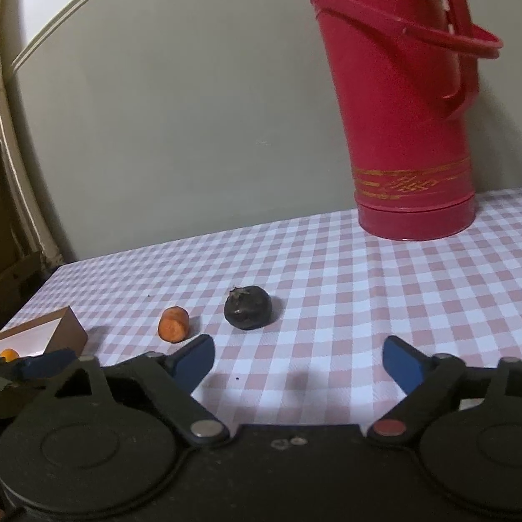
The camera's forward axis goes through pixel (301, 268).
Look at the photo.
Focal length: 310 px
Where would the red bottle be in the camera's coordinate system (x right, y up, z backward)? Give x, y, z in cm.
(9.4, 18.8, -22.5)
